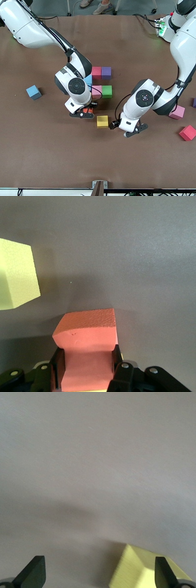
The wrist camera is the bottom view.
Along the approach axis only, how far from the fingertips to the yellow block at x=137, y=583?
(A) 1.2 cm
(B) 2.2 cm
B
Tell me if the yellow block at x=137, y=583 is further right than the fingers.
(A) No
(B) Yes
B
